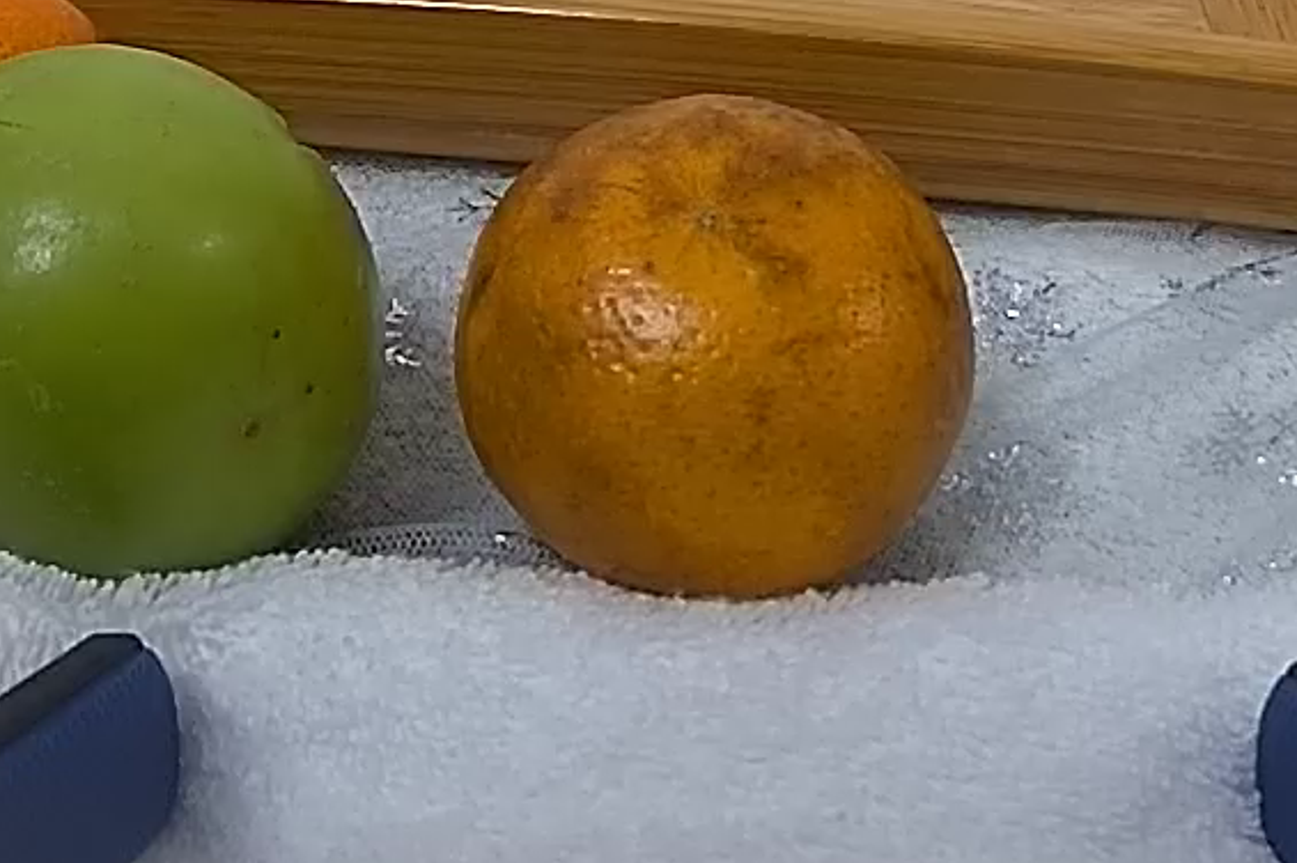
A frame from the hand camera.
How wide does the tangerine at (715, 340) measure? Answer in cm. Approx. 5.0 centimeters
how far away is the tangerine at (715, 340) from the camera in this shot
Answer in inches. Approx. 6.1 inches
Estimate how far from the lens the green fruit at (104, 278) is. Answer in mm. Approx. 150 millimeters
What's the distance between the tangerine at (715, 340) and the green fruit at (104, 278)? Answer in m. Approx. 0.056 meters
